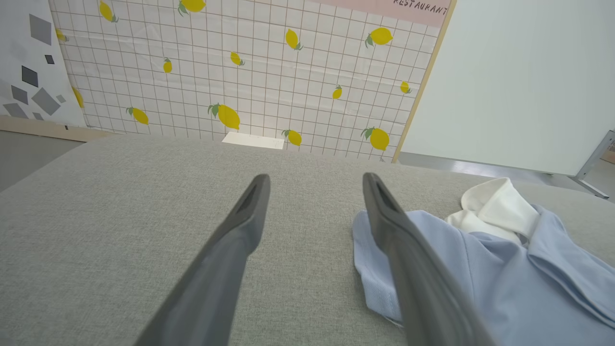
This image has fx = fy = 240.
Let me know the depth of pixel (293, 75).
=> 809 millimeters
How far into the scene is pixel (411, 149), counting from the camera?
=> 1163 millimeters
Measure how far pixel (236, 226) and pixel (346, 243) are from each other.
=> 184 millimeters
Pixel (293, 75) to pixel (411, 149), how far?
=> 709 millimeters
How far into the scene is pixel (236, 226), counting from the camera?
=> 78 millimeters
